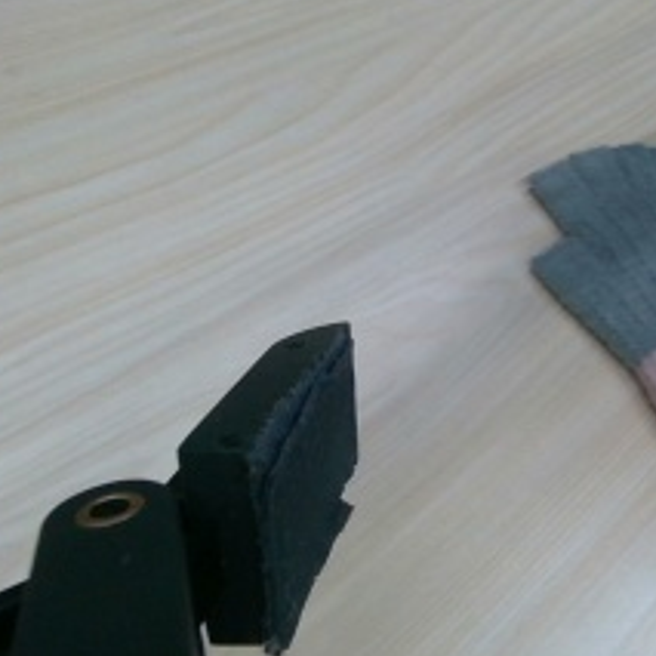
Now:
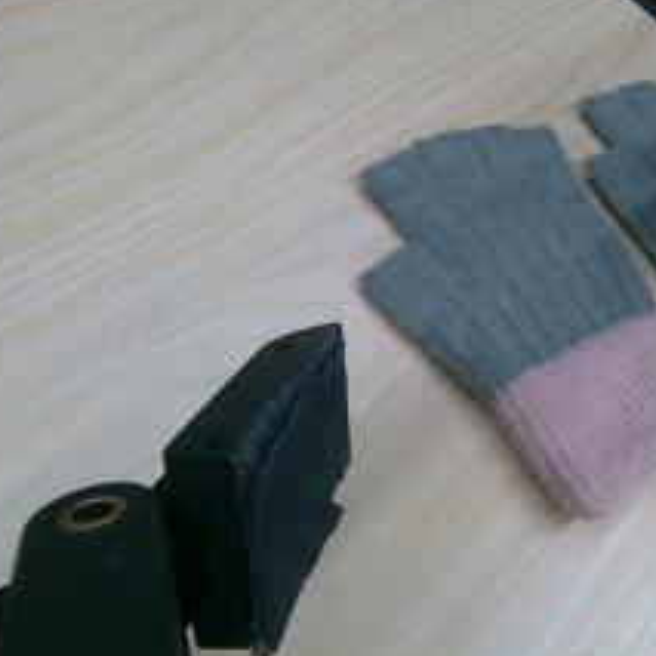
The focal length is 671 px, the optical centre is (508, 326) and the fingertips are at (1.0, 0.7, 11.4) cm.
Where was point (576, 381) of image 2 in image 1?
out of view
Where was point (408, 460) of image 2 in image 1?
[569, 408]
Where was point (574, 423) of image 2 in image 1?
out of view
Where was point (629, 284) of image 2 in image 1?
out of view
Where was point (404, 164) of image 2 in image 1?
[562, 172]
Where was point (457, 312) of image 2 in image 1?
[609, 294]
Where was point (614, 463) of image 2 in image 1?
out of view
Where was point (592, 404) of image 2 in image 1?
out of view
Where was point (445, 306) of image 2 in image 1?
[599, 288]
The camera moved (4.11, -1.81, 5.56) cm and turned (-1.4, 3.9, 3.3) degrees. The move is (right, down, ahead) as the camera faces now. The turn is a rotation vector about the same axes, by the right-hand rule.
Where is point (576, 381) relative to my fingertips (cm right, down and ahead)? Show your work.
Match in image 1: out of view, so can't triangulate
Estimated depth ≈ 23.2 cm
Right of the camera = (x - centre x) × depth / focal length = (576 - 508) × 23.2 / 671 = 2.4 cm
Down from the camera = (y - centre y) × depth / focal length = (381 - 326) × 23.2 / 671 = 1.9 cm
Offset = (right, down, depth) - fingertips = (2.4, 1.9, 23.2) - (1.0, 0.7, 11.4) = (1.4, 1.2, 11.8) cm
Would closing now pinch that exact spot? no
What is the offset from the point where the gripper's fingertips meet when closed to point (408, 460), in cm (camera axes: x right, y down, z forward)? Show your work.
Match in image 1: (569, 408)
Lens distortion: small
Corrected for the turn = (569, 408) rotated by (1.4, -3.9, -3.3) degrees = (527, 389)
Parallax in x = 527 - 408 = 119 px
Pixels from centre = 527 - 508 = 19 px
Depth = (focal length × move right - pixels from centre × move ahead) / parallax = (671 × 4.11 - 19 × 5.56) / 119 = (2757.81 - 105.64) / 119 = 2652.17 / 119 = 22.3 cm
Right of the camera = (x - centre x) × depth / focal length = (408 - 508) × 22.3 / 671 = -3.3 cm
Down from the camera = (y - centre y) × depth / focal length = (460 - 326) × 22.3 / 671 = 4.5 cm
Offset = (right, down, depth) - fingertips = (-3.3, 4.5, 22.3) - (1.0, 0.7, 11.4) = (-4.3, 3.8, 10.9) cm
Would closing now pinch that exact spot? no
